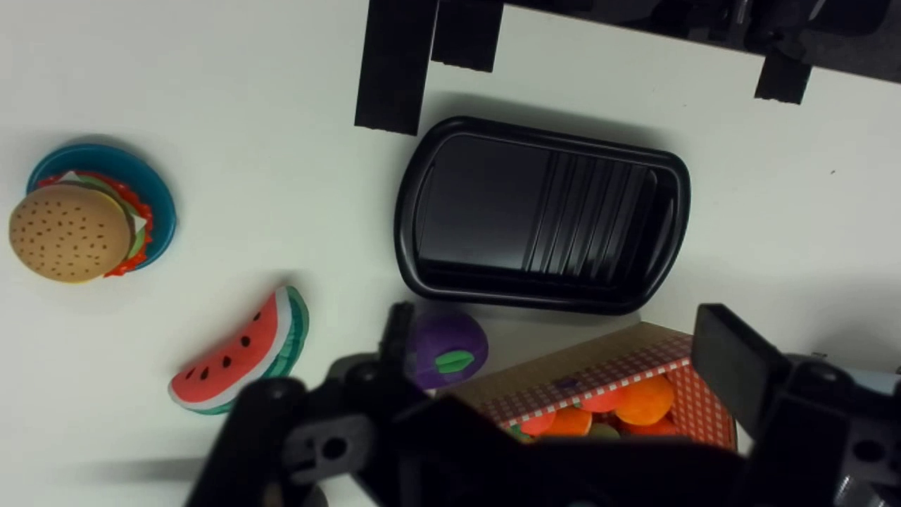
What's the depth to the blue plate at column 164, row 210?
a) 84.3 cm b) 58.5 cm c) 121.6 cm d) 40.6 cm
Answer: d
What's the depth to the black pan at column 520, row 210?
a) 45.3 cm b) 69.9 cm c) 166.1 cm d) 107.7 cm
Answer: a
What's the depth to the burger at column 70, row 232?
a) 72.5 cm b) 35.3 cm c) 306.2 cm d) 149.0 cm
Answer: b
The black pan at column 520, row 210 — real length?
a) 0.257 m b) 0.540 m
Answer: a
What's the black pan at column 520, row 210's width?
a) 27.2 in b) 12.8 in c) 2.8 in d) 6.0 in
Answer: d
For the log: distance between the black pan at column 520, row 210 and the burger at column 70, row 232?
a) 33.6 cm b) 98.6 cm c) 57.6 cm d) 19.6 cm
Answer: a
